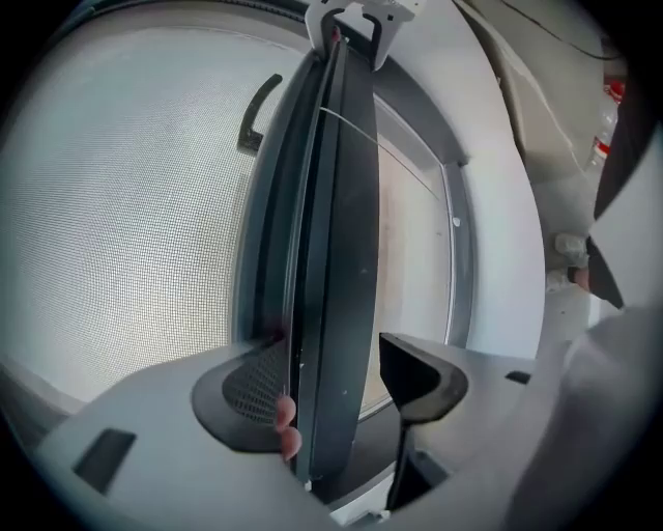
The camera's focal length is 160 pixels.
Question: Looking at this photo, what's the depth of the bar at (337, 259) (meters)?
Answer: ~0.134 meters.

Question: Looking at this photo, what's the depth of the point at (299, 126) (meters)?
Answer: ~0.128 meters.

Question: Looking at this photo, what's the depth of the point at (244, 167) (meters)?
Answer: ~0.150 meters.

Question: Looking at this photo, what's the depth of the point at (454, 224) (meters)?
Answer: ~0.532 meters.

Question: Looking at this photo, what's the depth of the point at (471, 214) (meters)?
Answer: ~0.493 meters.

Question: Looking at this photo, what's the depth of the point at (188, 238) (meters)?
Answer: ~0.124 meters.

